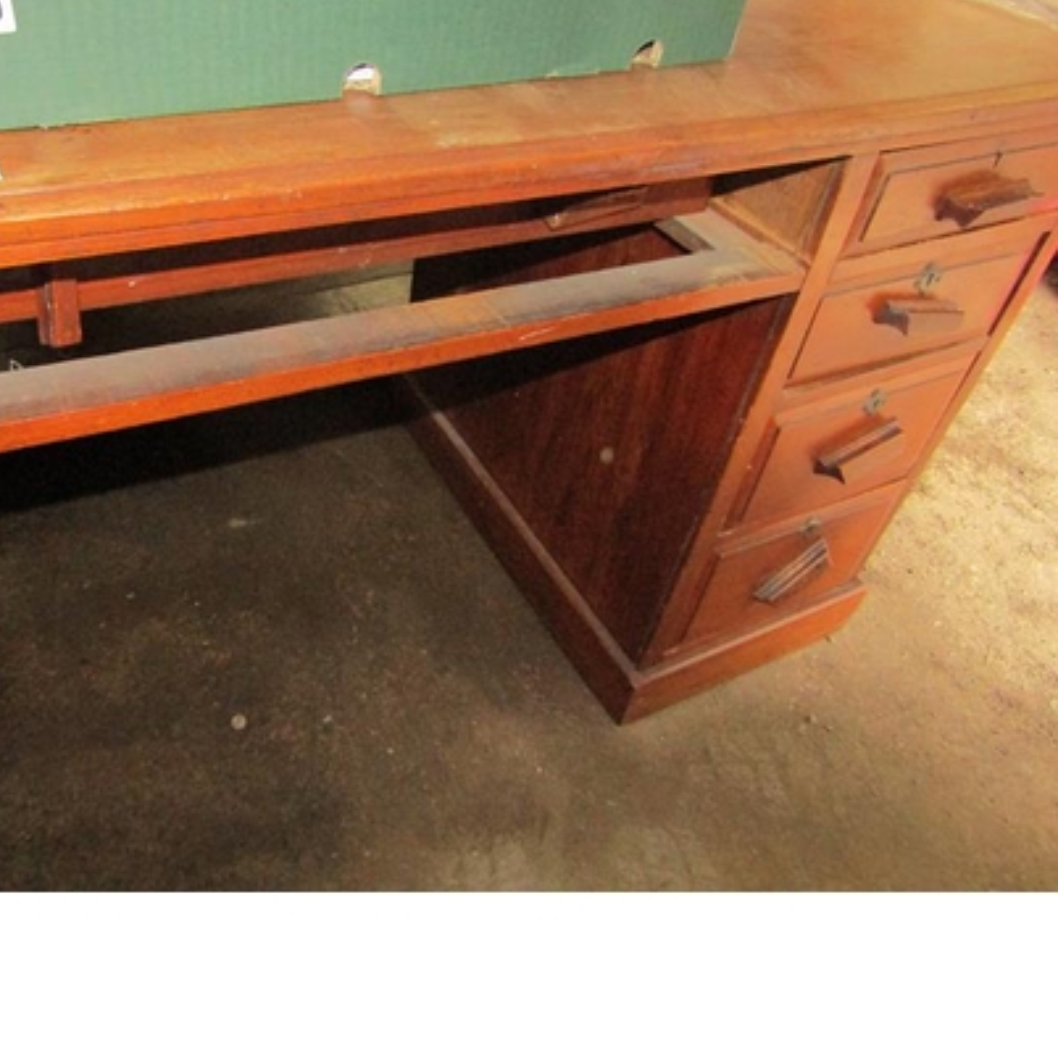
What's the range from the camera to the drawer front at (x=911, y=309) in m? Looks like 1.25 m.
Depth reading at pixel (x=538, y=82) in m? I'd say 1.03 m.
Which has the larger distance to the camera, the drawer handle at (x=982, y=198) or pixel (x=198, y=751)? It would be pixel (x=198, y=751).
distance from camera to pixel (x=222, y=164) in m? Somewhere near 0.86 m.
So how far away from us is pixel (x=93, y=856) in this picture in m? 1.37 m.
